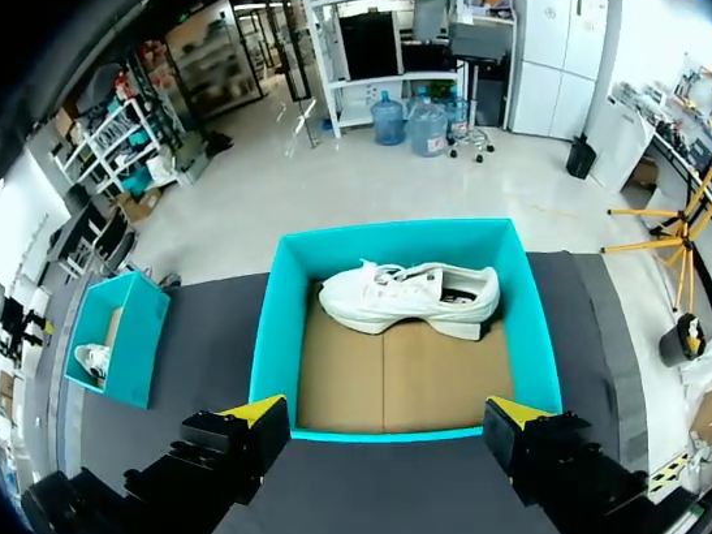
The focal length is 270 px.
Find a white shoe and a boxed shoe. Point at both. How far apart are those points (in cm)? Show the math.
White shoe: pixel (374, 296), depth ~ 40.0 cm
Boxed shoe: pixel (409, 383), depth ~ 41.6 cm
Offset in the image plane ~ 14.7 cm
Depth offset = 41.6 - 40.0 = 1.6 cm
Distance = sqrt(offset in the image plane**2 + depth offset**2) = sqrt(14.7**2 + 1.6**2) = 14.8 cm
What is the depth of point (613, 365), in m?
0.383
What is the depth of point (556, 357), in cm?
41.1
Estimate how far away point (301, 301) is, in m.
0.470
